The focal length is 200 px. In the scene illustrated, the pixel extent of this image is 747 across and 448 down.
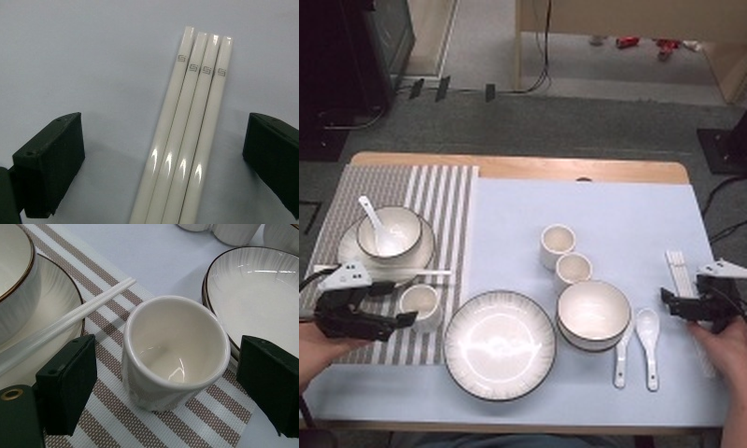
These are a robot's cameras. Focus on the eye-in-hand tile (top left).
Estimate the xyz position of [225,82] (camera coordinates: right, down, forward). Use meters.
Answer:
(0.046, -0.018, 0.123)

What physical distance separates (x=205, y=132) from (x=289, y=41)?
97 millimetres

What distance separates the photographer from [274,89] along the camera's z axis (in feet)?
0.40

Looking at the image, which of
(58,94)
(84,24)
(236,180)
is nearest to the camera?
(236,180)

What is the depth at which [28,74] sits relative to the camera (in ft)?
0.41

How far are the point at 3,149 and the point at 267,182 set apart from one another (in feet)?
0.40

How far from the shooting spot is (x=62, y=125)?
0.244 feet

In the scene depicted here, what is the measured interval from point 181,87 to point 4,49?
120 millimetres

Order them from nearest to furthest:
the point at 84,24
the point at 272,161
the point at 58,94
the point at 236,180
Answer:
the point at 272,161 < the point at 236,180 < the point at 58,94 < the point at 84,24

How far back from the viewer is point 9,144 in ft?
0.34

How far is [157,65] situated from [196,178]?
71 millimetres

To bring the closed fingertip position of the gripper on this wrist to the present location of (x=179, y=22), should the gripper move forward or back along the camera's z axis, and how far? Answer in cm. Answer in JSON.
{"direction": "forward", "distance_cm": 3.5}

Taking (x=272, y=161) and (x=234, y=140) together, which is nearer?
(x=272, y=161)

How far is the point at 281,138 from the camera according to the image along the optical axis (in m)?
0.07

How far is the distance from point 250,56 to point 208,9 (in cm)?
5.1

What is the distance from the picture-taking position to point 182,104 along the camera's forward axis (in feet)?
0.36

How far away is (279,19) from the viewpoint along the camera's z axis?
149 mm

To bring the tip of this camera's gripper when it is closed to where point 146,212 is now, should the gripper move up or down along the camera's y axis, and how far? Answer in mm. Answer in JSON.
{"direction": "down", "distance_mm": 37}

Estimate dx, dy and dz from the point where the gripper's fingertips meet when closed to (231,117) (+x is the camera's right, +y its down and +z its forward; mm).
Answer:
(38, -4, 0)

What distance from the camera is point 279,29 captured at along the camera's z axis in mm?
144

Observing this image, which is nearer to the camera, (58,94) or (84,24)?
(58,94)

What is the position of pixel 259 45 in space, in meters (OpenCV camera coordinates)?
(0.074, -0.045, 0.137)

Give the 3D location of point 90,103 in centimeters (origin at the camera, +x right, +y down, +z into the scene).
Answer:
(-3.4, -0.5, 11.5)

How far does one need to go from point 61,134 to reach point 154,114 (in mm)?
55

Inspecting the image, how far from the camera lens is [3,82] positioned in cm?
12.2

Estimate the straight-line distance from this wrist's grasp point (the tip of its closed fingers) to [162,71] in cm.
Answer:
3.5
